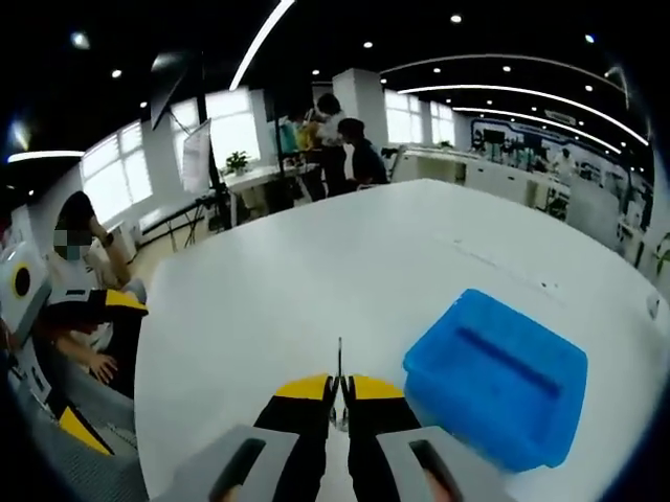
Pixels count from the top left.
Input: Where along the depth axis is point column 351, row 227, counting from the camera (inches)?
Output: ~19.7 in.
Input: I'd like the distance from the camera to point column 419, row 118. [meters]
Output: ~4.499 m.
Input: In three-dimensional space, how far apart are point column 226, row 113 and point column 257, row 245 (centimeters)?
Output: ~432.3 cm.
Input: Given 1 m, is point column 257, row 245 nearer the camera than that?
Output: Yes.
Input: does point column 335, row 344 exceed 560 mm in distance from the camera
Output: No.
